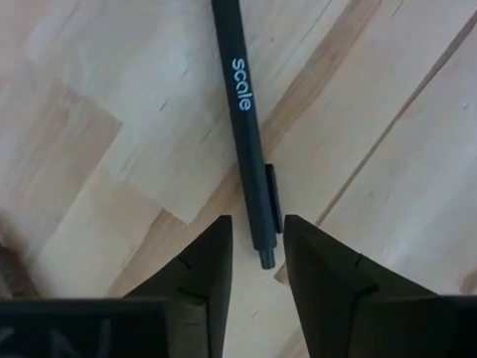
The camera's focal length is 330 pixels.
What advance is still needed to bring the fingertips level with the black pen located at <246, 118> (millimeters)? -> 23 mm more.
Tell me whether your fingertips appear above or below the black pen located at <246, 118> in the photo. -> The fingertips appear below the black pen located at <246, 118> in the photo.
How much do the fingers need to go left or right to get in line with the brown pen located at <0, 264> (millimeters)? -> Looks like 99 mm to the left.
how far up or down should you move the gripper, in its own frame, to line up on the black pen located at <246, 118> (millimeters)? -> It's 34 mm up.
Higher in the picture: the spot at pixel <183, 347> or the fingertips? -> In the picture, the fingertips appear higher than the spot at pixel <183, 347>.
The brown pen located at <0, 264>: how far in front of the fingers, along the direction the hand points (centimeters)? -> 0.6 cm ahead.
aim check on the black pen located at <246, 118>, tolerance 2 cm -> no
